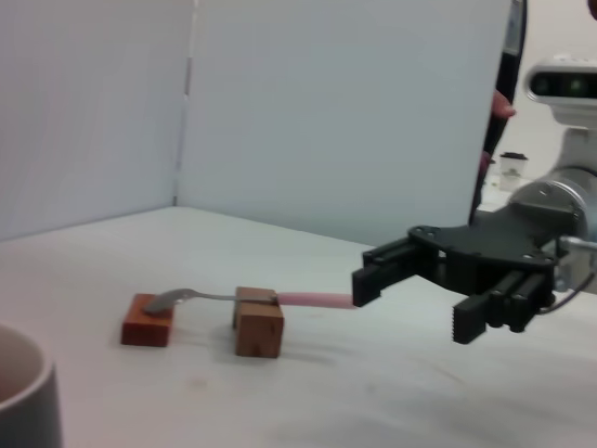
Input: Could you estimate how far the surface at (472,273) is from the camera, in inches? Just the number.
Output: 13.3
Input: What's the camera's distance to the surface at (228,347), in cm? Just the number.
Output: 45.9
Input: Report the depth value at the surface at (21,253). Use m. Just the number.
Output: 0.612
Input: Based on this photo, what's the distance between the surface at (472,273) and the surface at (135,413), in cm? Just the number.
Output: 19.1
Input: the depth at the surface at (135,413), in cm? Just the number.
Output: 35.4
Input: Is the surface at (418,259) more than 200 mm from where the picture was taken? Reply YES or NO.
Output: YES
